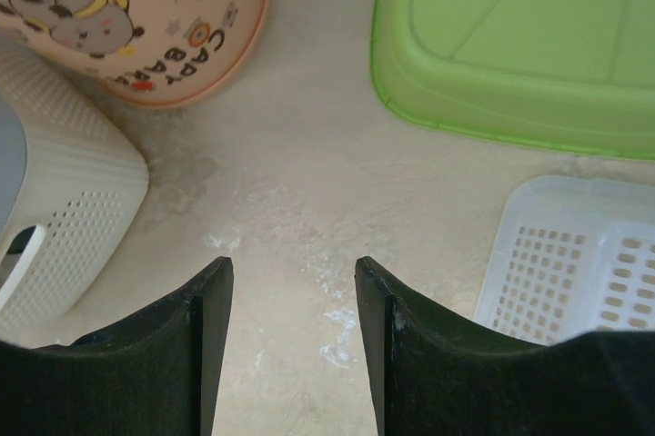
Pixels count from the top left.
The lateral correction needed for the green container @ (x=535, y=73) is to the right.
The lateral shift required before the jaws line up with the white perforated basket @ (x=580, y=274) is 188 mm right.
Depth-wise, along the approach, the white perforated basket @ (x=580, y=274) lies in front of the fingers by 52 mm.
